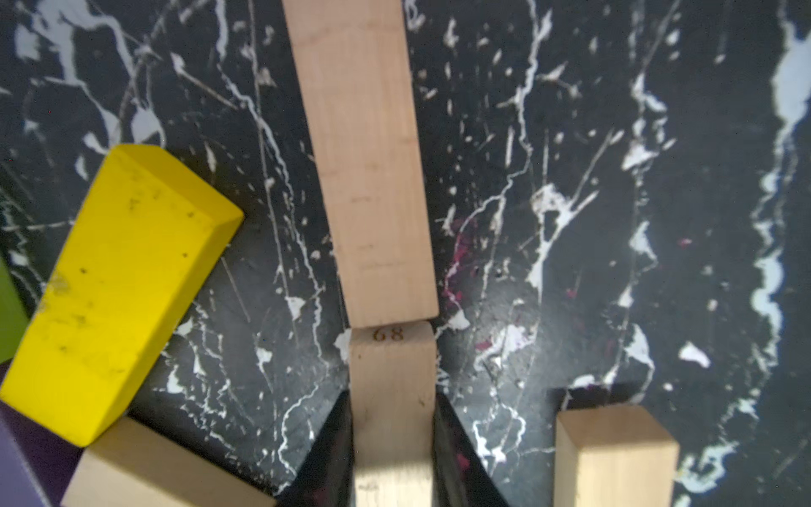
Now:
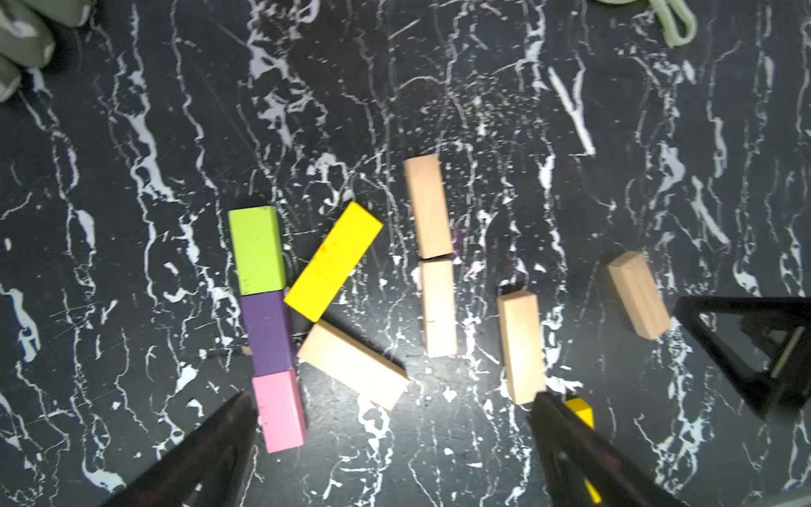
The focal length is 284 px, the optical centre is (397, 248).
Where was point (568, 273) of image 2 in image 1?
[775, 375]
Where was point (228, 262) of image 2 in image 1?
out of view
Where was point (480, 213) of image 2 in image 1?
[543, 195]
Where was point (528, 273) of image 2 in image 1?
[657, 365]
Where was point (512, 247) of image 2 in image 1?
[625, 297]
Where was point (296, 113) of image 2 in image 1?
out of view
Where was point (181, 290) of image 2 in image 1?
out of view
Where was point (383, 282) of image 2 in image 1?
[264, 355]
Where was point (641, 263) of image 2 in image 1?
out of view
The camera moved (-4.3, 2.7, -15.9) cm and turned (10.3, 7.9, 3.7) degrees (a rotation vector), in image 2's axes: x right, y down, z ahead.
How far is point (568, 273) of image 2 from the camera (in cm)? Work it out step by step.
Match in image 1: (775, 375)
Lens distortion: small
Without the rotation = (775, 375) rotated by (-10.3, -7.9, -3.7) degrees = (716, 393)
Parallax in x = 716 − 568 = 148 px
Pixels from centre = 716 − 397 = 319 px
Depth = (focal length × move right − pixels from centre × move ahead) / parallax = (284 × (-4.3) − 319 × (-15.9)) / 148 = (-1221.2 − (-5072.1)) / 148 = 3850.9 / 148 = 26.0 cm
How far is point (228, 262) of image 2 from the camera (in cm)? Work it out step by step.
Match in image 1: out of view, so can't triangulate
Estimated depth ≈ 22.6 cm
